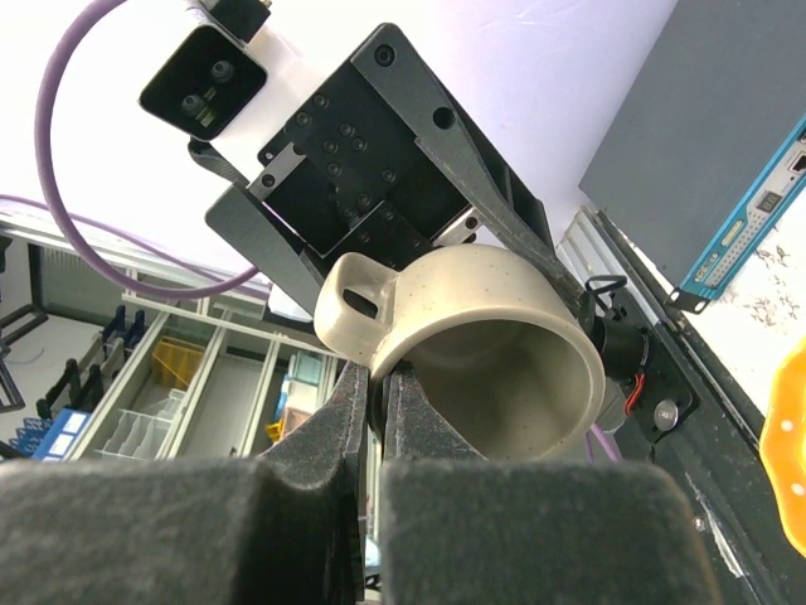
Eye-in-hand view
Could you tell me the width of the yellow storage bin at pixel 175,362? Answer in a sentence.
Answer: My estimate is 239 mm.
